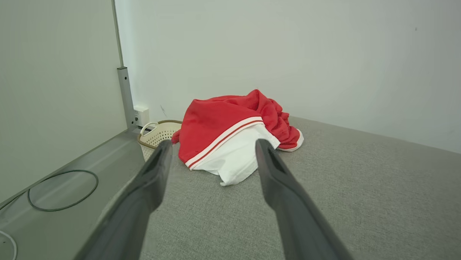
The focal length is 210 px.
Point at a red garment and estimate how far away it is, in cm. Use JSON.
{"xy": [220, 116], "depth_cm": 37.8}
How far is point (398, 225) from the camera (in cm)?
23.8
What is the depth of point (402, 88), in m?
0.541
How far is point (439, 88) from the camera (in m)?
0.503
